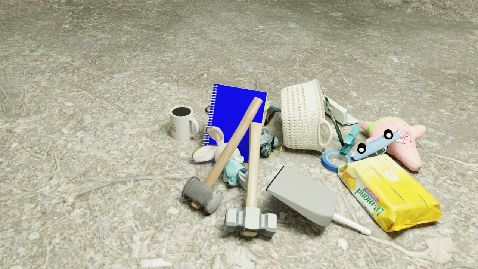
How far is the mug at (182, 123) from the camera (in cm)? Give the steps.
Edges: (183, 105), (183, 141)
Physical span parallel to the image plane ≈ 11.4 cm
Span in the image = 141 − 105 = 36 px
Focal length ≈ 340 px
Distance from the camera = focal length × physical span ÷ span in the image = 340 × 11.4 ÷ 36 = 107.7 cm
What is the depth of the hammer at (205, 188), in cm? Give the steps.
Edges: (262, 101), (191, 199)
Physical span parallel to the image plane ≈ 31.3 cm
Span in the image = √((262 − 191)² + (199 − 101)²) = 121 px
Distance from the camera = focal length × physical span ÷ span in the image = 340 × 31.3 ÷ 121 = 88.0 cm
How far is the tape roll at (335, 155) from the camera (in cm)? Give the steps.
Edges: (321, 160), (354, 160)
Physical span parallel to the image plane ≈ 10.0 cm
Span in the image = 354 − 321 = 33 px
Distance from the camera = focal length × physical span ÷ span in the image = 340 × 10.0 ÷ 33 = 103.0 cm
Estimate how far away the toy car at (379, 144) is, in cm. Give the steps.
Edges: (353, 158), (400, 133)
Physical span parallel to the image plane ≈ 15.5 cm
Span in the image = √((400 − 353)² + (158 − 133)²) = 53 px
Distance from the camera = focal length × physical span ÷ span in the image = 340 × 15.5 ÷ 53 = 99.4 cm
